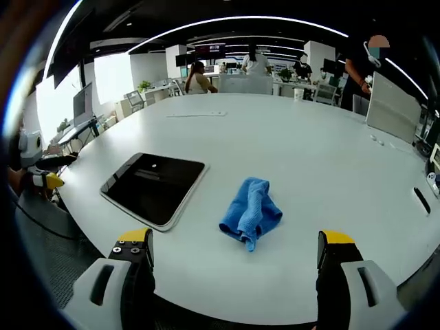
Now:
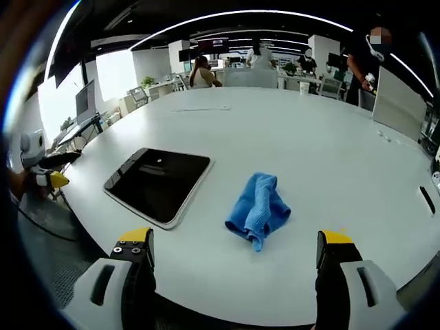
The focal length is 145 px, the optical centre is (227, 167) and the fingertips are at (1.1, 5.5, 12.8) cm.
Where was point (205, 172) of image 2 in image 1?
[200, 176]
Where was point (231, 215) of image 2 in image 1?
[225, 218]
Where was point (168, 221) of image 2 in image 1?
[164, 224]
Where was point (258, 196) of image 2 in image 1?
[250, 200]
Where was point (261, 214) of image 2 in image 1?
[253, 216]
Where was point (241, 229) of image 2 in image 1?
[234, 231]
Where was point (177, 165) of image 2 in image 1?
[172, 170]
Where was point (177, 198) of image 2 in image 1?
[172, 202]
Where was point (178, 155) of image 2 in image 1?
[173, 160]
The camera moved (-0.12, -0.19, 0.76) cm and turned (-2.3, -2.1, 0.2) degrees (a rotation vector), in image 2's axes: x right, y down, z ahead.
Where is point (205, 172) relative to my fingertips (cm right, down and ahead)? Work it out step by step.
In image 1: (200, 176)
Lens distortion: small
Without the rotation = (200, 176) rotated by (2.3, 2.1, -0.2) degrees = (206, 170)
Parallax in y = 170 − 172 = -2 px, too small to triangulate
Depth by eye ≈ 25.7 cm
Right of the camera = (x − centre x) × depth / focal length = (205 − 227) × 25.7 / 145 = -3.9 cm
Down from the camera = (y − centre y) × depth / focal length = (172 − 167) × 25.7 / 145 = 0.9 cm
From the fingertips = (right, down, depth) − fingertips = (-3.9, 0.9, 25.7) − (1.1, 5.5, 12.8) = (-5.0, -4.6, 12.9) cm
Would the fingertips close on that exact spot? no
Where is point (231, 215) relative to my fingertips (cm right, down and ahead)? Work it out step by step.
In image 1: (225, 218)
Lens distortion: small
Without the rotation = (225, 218) rotated by (2.3, 2.1, -0.2) degrees = (230, 212)
Parallax in y = 212 − 215 = -3 px, too small to triangulate
Depth by eye ≈ 17.1 cm
Right of the camera ≈ 0.4 cm
Down from the camera ≈ 5.9 cm
From the fingertips = (right, down, depth) − fingertips = (0.4, 5.9, 17.1) − (1.1, 5.5, 12.8) = (-0.7, 0.4, 4.3) cm
Would the fingertips close on that exact spot? no
